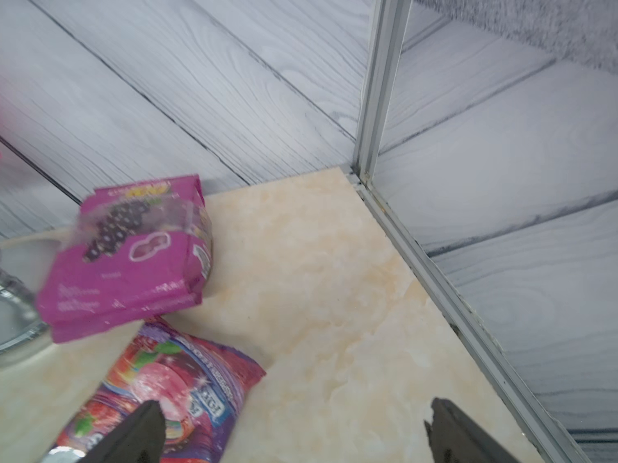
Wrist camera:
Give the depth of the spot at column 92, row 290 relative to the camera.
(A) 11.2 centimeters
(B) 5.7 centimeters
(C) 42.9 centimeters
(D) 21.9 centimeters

D

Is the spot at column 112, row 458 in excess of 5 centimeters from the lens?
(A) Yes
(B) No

A

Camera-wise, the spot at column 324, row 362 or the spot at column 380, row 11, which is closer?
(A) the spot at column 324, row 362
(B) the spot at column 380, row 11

A

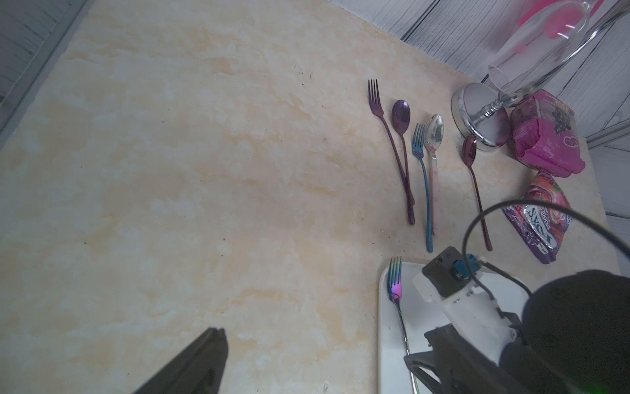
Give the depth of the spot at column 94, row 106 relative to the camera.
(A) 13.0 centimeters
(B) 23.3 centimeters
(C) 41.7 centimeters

B

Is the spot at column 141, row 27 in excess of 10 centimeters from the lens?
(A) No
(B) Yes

B

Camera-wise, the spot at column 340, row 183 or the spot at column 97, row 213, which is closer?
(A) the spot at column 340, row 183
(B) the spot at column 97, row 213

B

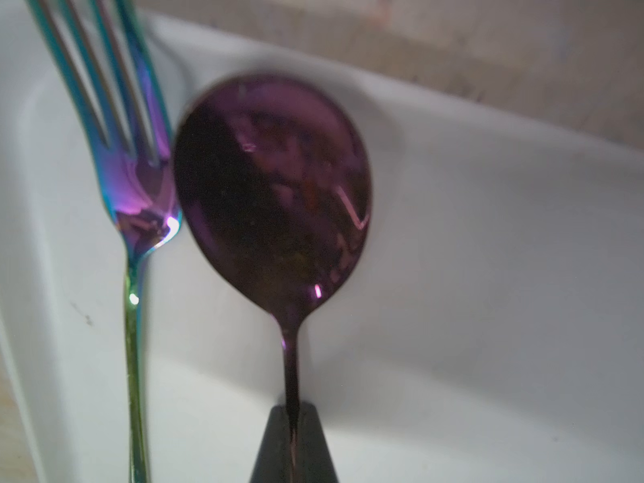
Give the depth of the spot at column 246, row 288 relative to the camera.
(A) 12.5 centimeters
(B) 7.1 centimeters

B

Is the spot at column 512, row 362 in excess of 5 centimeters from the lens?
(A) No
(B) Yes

B

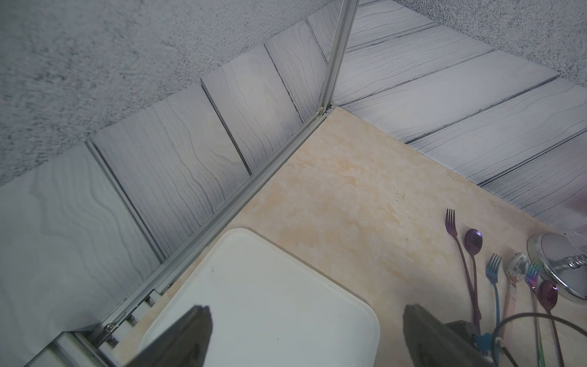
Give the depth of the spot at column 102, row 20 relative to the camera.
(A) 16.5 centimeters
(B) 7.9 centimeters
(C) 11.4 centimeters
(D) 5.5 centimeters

A

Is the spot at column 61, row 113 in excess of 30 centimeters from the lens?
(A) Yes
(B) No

B

